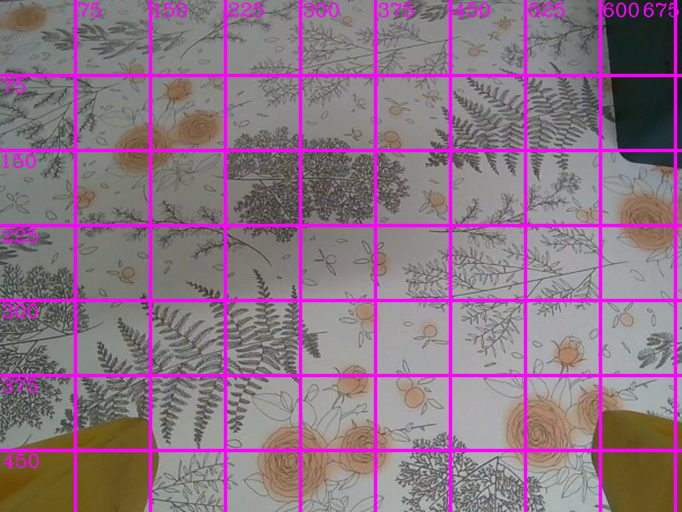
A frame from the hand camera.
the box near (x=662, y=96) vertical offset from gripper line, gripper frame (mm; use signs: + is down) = -51
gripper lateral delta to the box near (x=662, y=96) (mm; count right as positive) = +191
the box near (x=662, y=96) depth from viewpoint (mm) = 285
